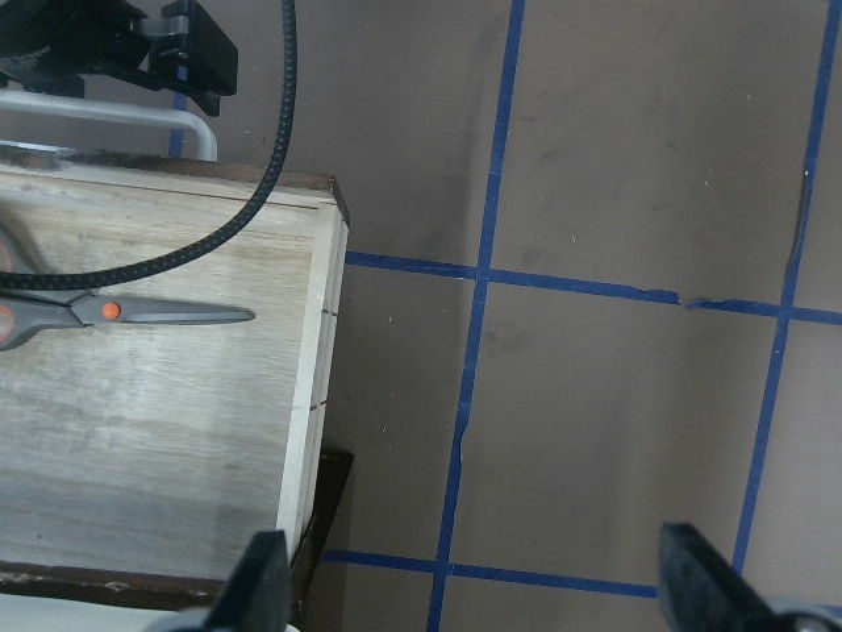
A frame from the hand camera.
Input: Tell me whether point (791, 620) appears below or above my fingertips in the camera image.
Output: Below
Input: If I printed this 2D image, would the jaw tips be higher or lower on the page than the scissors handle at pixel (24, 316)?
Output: Lower
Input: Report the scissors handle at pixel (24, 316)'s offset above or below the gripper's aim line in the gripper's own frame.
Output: Up: 1.5 in
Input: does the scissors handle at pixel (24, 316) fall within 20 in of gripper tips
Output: Yes
